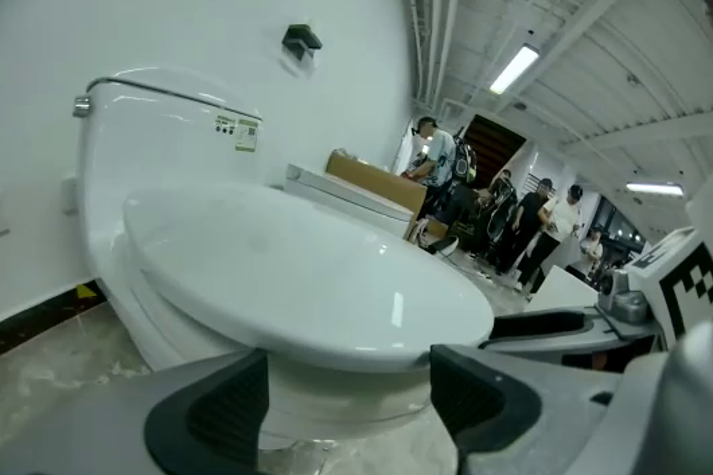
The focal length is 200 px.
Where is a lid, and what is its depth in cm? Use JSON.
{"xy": [323, 182], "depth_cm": 91.1}
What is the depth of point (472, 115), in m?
3.346
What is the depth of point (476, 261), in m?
3.046
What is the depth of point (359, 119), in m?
1.756
